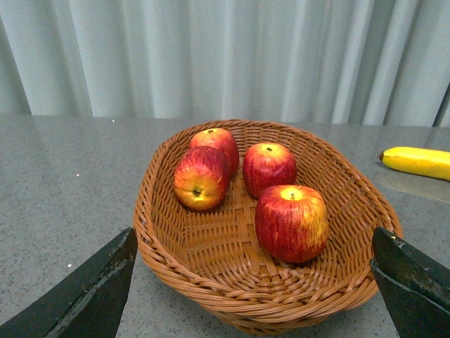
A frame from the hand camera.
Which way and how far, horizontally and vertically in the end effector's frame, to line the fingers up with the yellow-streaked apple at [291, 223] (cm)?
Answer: Go 4.7 cm to the right and 8.5 cm down.
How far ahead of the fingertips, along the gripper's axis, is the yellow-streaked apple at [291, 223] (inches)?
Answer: Something like 4.2 in.
